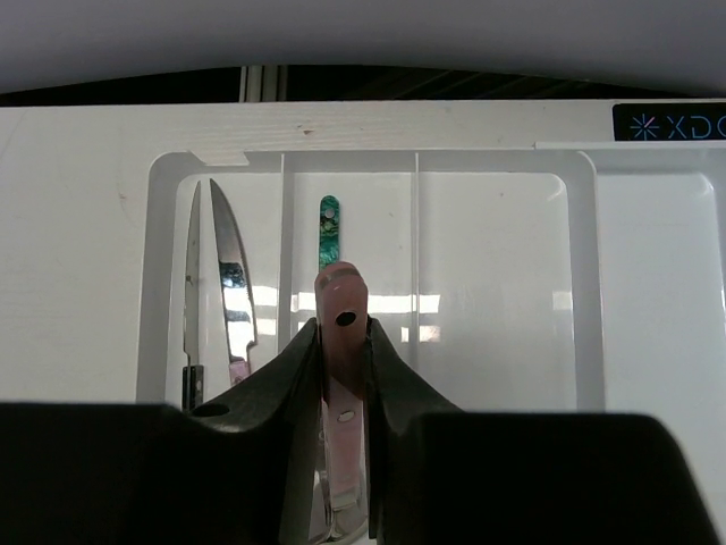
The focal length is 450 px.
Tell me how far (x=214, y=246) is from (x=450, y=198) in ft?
0.518

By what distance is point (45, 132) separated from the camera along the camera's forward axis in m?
0.306

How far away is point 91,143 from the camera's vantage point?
304 millimetres

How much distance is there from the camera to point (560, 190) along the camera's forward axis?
0.288 metres

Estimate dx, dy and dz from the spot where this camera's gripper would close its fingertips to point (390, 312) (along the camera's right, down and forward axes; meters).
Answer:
(0.024, 0.005, 0.133)

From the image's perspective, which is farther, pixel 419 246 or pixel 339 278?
pixel 419 246

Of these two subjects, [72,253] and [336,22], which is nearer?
[336,22]

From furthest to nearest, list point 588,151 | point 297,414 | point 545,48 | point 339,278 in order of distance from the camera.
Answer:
point 545,48 > point 588,151 > point 339,278 > point 297,414

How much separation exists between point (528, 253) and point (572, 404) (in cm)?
9.7

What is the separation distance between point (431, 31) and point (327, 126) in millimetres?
87

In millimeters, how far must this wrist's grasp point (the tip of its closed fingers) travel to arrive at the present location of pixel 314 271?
141

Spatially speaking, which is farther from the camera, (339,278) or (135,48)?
(135,48)

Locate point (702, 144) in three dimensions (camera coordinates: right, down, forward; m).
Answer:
(0.196, -0.078, 0.254)

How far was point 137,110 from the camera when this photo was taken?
1.003ft

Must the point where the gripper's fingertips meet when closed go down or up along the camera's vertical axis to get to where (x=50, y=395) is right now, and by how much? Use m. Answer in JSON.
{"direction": "down", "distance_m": 0.059}

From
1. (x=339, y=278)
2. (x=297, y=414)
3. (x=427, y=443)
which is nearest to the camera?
(x=427, y=443)

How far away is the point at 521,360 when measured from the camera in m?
0.276

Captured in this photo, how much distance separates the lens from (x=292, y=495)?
0.074m

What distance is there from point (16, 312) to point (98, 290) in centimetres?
5.7

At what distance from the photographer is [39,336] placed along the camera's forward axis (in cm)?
29.0

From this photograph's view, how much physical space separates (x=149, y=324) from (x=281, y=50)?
19.9cm

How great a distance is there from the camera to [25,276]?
295 millimetres

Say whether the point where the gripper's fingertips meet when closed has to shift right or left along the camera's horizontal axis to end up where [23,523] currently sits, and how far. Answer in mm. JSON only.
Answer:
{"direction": "left", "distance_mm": 16}

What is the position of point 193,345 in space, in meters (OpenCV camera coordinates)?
(-0.109, 0.043, 0.284)

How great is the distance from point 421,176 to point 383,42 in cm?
8.9

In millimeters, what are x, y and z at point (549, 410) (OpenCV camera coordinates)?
(115, 81, 272)

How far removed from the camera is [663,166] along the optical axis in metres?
0.282
